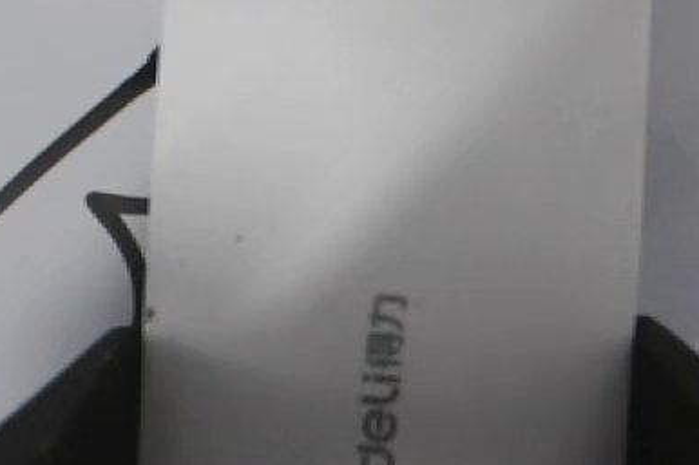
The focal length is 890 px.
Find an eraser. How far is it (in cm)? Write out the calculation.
Pixel: (392, 263)
Edge pixels: (146, 255), (637, 275)
Span in the image = sqrt((637 - 146)^2 + (275 - 255)^2) = 491 px
Real span ≈ 5.9 cm
Distance from the camera = focal length * real span / span in the image = 890 * 5.9 / 491 = 10.7 cm
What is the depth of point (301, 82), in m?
0.106
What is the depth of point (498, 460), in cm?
10.6
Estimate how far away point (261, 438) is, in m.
0.106
